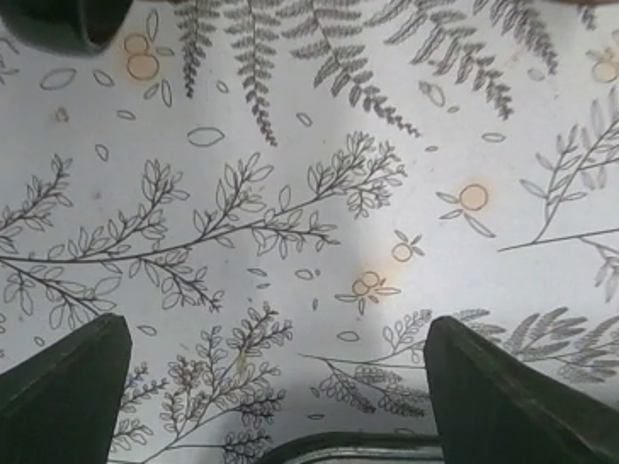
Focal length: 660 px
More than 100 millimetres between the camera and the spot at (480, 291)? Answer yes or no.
Yes
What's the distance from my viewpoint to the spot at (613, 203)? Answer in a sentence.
I'd say 209 millimetres.
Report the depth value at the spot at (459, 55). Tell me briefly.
Depth: 200 millimetres.
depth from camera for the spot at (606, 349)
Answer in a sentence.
It's about 212 millimetres away.
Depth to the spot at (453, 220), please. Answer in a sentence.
The camera is 204 millimetres from the spot at (453, 220).
